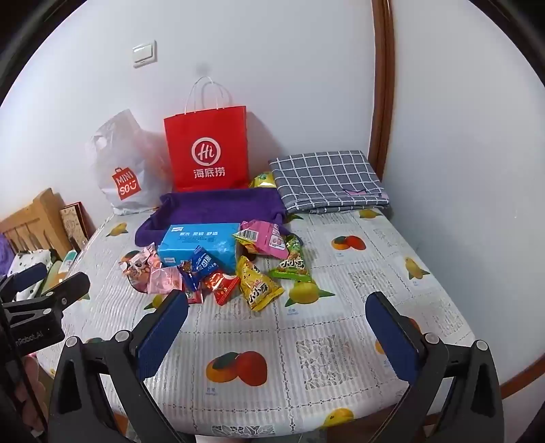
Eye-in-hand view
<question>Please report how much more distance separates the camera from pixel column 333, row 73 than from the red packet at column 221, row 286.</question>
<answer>The gap is 20.5 cm.</answer>
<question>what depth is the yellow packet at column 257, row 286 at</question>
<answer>Approximately 31.5 cm.</answer>
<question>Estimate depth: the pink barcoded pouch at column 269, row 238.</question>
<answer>Its depth is about 36.2 cm.</answer>
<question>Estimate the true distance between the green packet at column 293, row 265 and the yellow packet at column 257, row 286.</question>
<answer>Straight line: 7.7 cm.</answer>
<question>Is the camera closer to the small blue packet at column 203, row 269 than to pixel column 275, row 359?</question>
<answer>no</answer>
